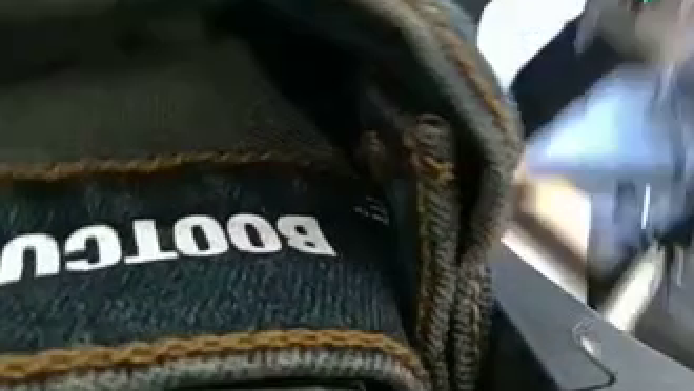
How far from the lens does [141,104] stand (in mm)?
94

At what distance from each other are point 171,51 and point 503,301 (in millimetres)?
58

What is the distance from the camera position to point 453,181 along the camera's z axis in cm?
8.0

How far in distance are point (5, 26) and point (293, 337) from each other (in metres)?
0.062

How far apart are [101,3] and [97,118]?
0.017m

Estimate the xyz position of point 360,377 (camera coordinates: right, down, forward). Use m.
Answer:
(0.001, 0.017, 0.064)

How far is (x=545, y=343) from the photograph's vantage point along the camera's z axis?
2.74 inches

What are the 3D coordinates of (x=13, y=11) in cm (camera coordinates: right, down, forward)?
(-4.7, -2.6, 9.4)

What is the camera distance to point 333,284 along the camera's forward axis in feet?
0.247

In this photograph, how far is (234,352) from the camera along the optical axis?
0.215 feet

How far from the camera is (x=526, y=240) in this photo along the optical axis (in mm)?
908

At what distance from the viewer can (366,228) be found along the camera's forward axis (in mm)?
85

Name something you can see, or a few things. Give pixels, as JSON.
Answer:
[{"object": "denim", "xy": [57, 181]}, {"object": "inner label reading BOOTCUT", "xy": [129, 257]}]

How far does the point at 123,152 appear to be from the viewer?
0.090 m

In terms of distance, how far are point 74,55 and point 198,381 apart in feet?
0.181
